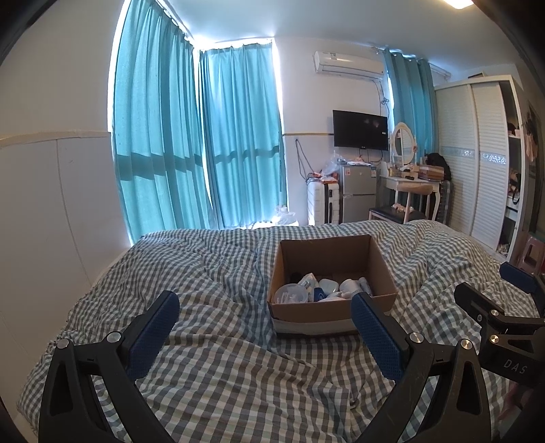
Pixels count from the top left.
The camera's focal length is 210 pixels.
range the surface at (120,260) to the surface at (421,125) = 131 inches.
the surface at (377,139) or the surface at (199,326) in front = The surface at (199,326).
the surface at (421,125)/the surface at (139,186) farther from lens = The surface at (421,125).
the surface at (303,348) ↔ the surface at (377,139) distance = 100 inches.
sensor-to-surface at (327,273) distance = 20 inches.
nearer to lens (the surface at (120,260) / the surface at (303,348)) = The surface at (303,348).
